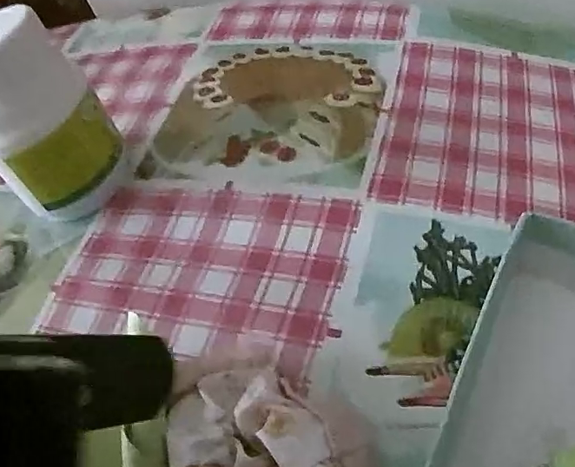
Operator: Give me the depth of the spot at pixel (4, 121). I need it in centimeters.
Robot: 19.9
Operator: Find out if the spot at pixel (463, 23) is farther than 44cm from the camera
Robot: No.
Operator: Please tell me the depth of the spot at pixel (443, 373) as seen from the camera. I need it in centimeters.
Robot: 16.8
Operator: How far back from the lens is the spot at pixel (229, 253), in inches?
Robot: 8.6
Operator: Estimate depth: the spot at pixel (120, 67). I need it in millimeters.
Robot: 332
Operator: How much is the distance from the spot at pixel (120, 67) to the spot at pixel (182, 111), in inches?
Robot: 3.2
